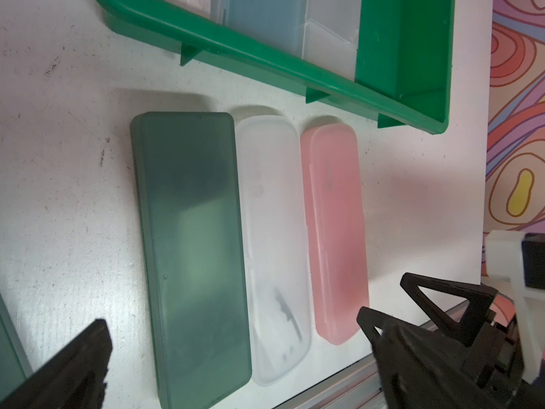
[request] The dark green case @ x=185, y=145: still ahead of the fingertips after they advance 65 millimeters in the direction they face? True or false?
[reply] True.
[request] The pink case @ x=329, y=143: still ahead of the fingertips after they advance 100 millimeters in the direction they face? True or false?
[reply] True.
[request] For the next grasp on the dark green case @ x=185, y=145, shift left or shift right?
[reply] That's left.
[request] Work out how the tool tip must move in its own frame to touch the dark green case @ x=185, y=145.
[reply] You'd move 38 millimeters to the left, 23 millimeters up and 110 millimeters forward.
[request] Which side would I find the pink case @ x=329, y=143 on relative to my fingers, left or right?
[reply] From what I can see, right.
